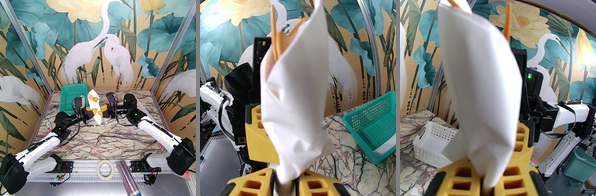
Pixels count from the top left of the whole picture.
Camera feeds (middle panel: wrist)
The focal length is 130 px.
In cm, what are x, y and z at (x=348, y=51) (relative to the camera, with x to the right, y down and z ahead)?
(28.2, -25.3, 62.9)

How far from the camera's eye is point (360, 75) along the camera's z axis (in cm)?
68.9

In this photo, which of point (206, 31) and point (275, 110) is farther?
point (206, 31)

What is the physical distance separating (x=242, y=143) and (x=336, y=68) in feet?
2.046

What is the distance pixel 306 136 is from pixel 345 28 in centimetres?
69.5

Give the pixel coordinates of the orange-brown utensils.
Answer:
[279,44]

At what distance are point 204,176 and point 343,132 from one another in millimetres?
767

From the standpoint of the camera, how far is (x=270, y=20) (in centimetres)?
54.1

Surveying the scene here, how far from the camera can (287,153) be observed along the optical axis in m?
0.065

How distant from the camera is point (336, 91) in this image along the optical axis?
71.6 centimetres

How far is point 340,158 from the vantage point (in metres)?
0.432

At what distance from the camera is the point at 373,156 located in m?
0.284

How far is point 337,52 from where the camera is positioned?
62.9 centimetres

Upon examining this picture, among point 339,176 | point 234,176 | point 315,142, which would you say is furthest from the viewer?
point 234,176

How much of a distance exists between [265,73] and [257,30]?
60.4 cm

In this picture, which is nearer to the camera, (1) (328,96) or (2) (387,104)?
(2) (387,104)

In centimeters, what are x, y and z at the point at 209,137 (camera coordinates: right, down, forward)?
(-193.2, 87.3, 222.8)

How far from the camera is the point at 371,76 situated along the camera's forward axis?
27.31 inches
